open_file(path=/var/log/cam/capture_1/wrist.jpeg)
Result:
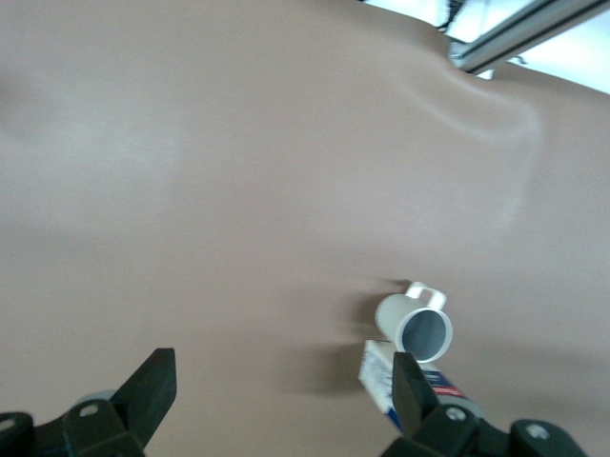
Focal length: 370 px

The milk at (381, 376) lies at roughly 557 millimeters from the camera.
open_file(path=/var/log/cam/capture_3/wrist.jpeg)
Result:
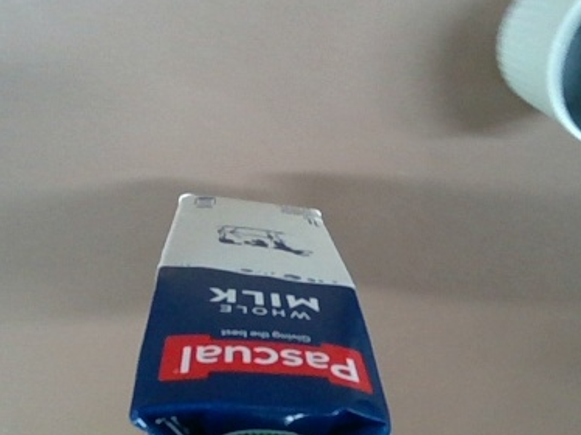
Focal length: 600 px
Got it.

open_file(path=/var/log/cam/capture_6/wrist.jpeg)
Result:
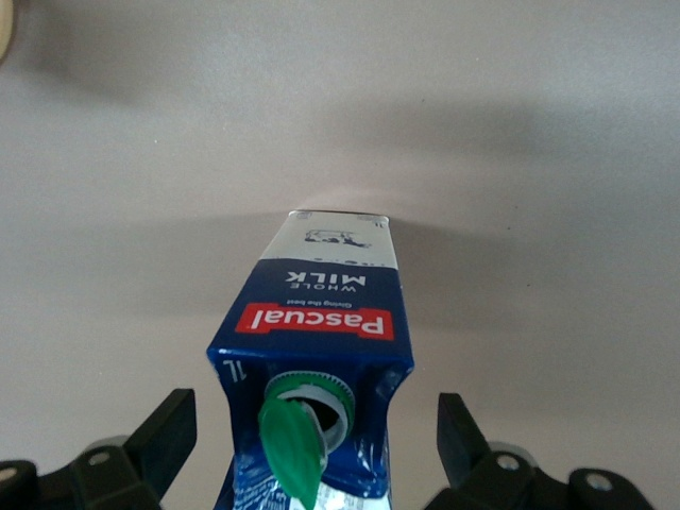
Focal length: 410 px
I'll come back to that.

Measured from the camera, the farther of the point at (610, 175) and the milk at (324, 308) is the point at (610, 175).
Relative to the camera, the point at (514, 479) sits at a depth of 98 millimeters.
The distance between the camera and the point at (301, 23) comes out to 267 millimeters.
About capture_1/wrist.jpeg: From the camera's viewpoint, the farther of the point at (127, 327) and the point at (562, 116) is the point at (562, 116).
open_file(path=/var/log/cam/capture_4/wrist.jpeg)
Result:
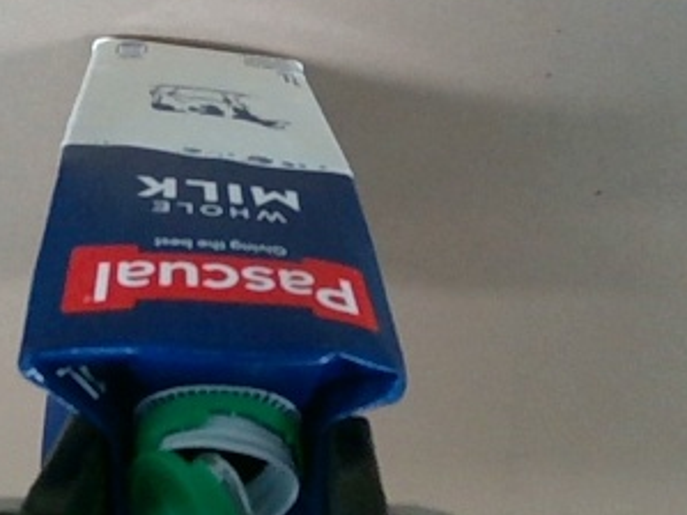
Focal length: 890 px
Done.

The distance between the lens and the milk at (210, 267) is 167 millimeters.
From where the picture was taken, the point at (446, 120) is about 332 millimeters away.
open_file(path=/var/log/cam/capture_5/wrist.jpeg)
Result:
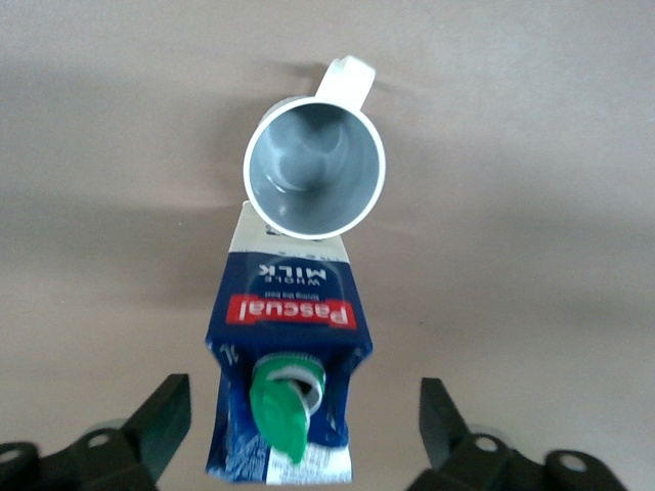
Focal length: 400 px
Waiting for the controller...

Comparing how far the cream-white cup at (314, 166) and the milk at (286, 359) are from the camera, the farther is the cream-white cup.
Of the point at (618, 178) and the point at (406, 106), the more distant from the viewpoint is the point at (618, 178).
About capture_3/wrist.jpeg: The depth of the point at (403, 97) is 380 millimeters.
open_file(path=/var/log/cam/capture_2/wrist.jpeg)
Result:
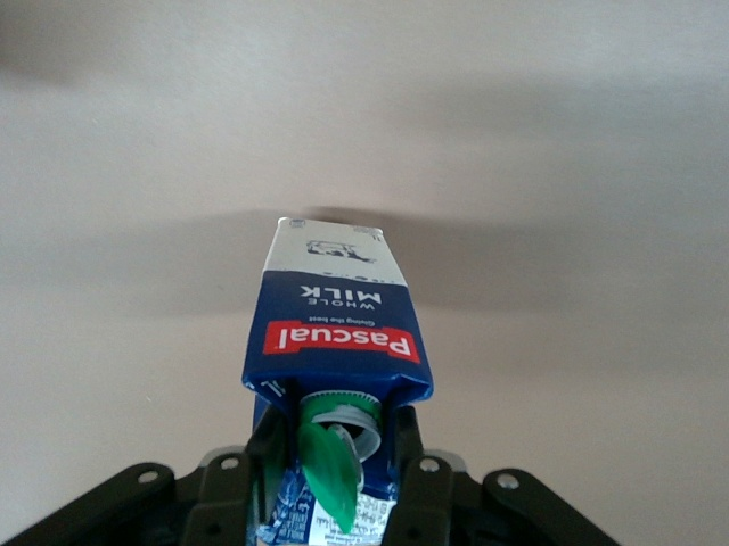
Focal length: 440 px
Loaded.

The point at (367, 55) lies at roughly 316 millimeters from the camera.
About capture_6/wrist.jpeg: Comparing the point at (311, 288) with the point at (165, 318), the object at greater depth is the point at (165, 318).
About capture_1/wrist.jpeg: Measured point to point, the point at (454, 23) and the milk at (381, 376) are 575 millimeters apart.
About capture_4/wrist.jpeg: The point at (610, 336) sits 379 millimeters from the camera.
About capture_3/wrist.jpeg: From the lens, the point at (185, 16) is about 367 millimeters away.
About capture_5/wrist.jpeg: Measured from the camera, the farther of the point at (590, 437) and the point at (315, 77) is the point at (590, 437).
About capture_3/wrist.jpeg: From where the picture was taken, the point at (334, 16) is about 365 millimeters away.
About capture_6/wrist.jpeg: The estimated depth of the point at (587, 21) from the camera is 262 millimeters.
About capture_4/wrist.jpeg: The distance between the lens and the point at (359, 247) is 188 millimeters.
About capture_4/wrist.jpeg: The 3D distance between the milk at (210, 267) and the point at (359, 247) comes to 36 millimeters.
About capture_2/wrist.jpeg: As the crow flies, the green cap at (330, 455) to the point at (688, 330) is 409 millimeters.
